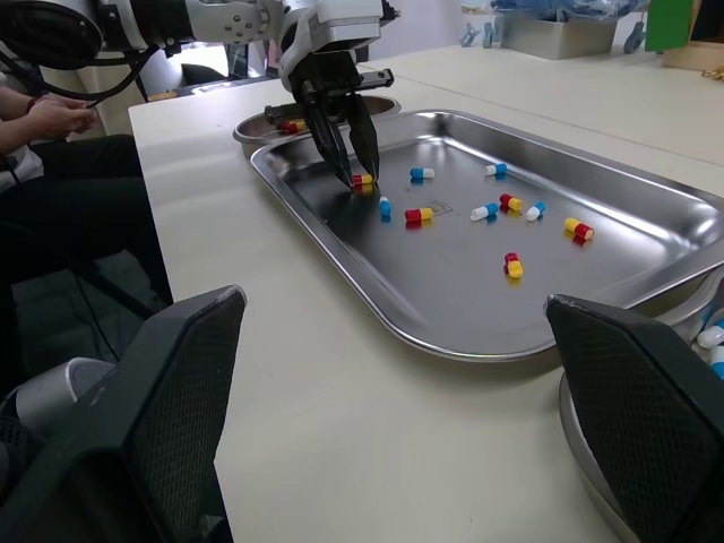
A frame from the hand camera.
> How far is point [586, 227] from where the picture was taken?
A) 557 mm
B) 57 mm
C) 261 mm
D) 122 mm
C
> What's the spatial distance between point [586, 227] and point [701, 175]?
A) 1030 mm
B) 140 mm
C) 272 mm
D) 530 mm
B
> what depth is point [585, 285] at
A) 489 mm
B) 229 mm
B
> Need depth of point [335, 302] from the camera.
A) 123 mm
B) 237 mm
B
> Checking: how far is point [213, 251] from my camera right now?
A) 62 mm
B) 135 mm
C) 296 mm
C
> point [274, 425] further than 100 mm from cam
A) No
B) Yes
B
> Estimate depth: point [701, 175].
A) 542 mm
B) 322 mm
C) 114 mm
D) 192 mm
B
